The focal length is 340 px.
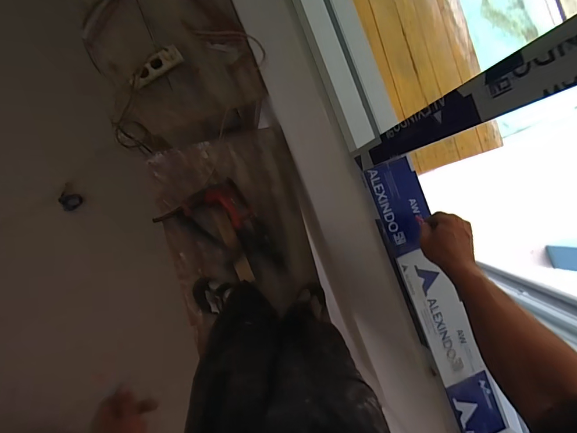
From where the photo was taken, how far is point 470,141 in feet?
4.19

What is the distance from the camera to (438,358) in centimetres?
70.1

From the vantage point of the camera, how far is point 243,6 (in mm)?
1208

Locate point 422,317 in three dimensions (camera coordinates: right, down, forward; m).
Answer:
(0.273, 0.205, 0.695)

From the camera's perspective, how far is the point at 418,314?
695 millimetres

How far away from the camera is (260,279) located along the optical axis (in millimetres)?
1156

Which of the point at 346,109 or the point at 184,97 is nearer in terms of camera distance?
the point at 346,109

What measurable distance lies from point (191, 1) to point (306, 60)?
73.9cm

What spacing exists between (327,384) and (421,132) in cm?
43.7

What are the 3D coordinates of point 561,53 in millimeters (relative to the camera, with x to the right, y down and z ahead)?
(197, -117, 246)

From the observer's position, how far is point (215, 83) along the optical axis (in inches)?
46.61

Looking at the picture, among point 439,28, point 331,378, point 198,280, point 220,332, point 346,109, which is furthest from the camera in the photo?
point 439,28

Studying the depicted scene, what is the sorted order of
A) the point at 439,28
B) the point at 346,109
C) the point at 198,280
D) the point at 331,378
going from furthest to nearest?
the point at 439,28, the point at 198,280, the point at 346,109, the point at 331,378

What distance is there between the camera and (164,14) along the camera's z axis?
3.873 ft

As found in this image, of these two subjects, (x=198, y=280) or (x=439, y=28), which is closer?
(x=198, y=280)

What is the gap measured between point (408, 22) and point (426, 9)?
0.286 ft

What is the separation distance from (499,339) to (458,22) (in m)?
1.31

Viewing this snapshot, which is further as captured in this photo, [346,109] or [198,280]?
[198,280]

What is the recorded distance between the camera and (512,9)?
2147 mm

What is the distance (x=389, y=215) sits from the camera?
688 millimetres

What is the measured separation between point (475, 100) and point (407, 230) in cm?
38.1

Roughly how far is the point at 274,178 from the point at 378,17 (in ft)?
2.34

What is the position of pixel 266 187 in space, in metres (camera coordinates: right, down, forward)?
(-0.077, -0.102, 1.209)
